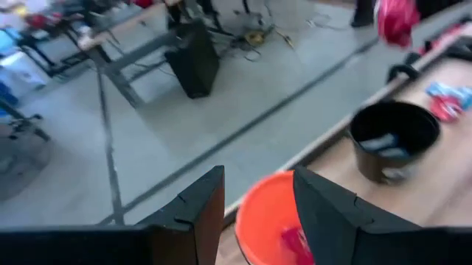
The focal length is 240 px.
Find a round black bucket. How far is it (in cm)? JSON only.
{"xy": [394, 129], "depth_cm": 51.5}
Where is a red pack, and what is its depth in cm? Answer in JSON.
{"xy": [397, 14], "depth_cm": 24.9}
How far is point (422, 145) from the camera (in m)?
0.452
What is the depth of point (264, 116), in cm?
203.2
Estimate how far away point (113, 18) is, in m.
2.502
